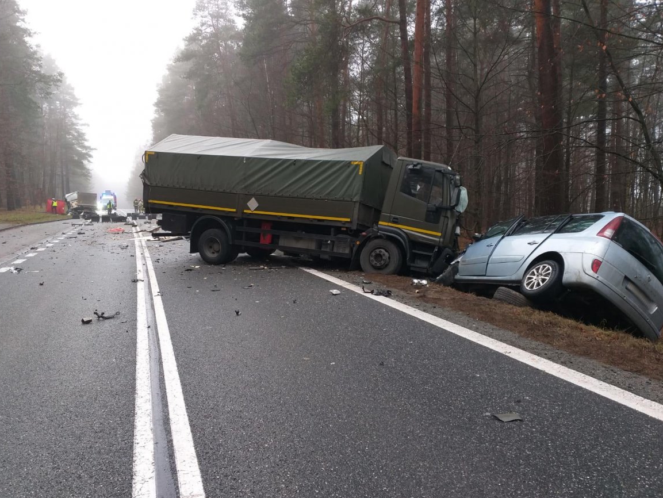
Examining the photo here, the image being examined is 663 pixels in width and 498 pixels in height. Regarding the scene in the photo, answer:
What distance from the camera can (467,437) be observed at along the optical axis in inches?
118

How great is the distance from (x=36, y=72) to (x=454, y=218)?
35.1 meters

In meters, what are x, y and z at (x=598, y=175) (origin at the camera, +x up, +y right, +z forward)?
(1.75, 6.37, 10.74)

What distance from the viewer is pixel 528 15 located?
12152 millimetres

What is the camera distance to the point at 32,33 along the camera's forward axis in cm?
3819

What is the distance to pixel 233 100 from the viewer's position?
1331 inches

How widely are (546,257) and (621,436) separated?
12.5ft

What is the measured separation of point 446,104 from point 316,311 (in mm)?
14155

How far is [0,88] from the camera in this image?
35.9m

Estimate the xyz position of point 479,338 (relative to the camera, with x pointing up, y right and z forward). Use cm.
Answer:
(-103, 169, 512)

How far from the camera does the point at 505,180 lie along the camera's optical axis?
55.4ft

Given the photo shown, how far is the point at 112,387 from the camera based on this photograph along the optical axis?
384cm

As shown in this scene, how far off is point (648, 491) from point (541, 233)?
499cm

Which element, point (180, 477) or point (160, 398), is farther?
point (160, 398)

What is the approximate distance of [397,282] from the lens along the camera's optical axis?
862 cm

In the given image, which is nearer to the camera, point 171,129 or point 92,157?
point 171,129

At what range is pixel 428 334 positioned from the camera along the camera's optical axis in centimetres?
530

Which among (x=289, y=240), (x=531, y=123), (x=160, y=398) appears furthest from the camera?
(x=531, y=123)

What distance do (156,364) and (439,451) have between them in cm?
284

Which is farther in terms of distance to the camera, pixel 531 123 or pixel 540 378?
pixel 531 123

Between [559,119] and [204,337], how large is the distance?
10015mm

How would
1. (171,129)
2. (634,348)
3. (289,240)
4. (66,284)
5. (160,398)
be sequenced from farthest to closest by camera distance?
(171,129) > (289,240) > (66,284) > (634,348) > (160,398)

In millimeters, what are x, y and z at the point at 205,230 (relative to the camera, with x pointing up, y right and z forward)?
(455, -3165, 11208)
